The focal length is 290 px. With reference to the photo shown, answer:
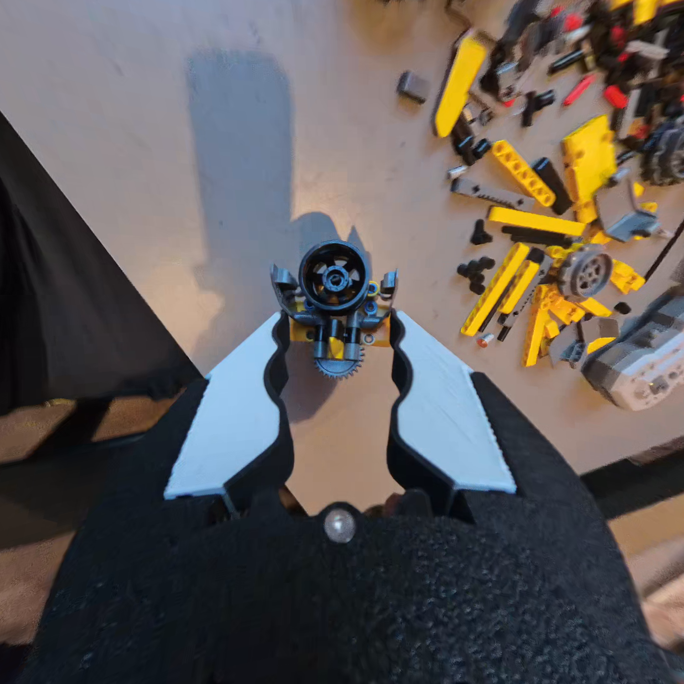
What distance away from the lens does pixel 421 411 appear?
80 mm

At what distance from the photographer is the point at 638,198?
19.9cm

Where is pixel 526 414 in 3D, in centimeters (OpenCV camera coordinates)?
(18.1, 7.1, 28.2)

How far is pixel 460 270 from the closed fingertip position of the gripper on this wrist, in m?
0.100

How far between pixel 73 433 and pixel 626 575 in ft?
1.654

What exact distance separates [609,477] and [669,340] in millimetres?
250

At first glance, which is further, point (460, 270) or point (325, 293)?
point (460, 270)

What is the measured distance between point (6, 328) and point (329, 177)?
0.920 feet

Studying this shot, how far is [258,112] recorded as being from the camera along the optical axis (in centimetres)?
14.5

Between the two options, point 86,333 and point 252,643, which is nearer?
point 252,643

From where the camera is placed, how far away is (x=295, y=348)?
0.680ft

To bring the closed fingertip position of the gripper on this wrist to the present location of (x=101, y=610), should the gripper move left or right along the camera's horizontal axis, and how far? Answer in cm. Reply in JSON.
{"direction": "left", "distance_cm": 3.7}

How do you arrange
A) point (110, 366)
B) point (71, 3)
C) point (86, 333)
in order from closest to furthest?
point (71, 3)
point (86, 333)
point (110, 366)

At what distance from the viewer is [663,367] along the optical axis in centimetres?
22.8

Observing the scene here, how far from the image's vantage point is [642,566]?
0.291 metres

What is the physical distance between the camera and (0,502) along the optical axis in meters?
0.257

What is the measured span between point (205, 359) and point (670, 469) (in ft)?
1.752

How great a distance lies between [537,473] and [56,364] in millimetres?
353

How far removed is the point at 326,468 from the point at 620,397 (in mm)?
261

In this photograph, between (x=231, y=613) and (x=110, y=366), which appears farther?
(x=110, y=366)

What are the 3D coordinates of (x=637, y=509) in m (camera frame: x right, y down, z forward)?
(0.315, 0.179, 0.306)

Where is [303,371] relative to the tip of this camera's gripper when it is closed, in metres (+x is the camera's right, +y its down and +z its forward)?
(-0.028, 0.036, 0.064)

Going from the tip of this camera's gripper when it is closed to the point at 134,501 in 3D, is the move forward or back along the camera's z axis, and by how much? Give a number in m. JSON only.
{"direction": "back", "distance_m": 0.094}

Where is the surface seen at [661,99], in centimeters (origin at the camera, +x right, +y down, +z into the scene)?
(18.7, -14.2, 16.8)

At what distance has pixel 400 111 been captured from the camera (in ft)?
0.507

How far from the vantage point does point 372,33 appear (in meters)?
0.139

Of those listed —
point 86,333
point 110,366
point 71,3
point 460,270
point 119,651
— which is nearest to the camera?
point 119,651
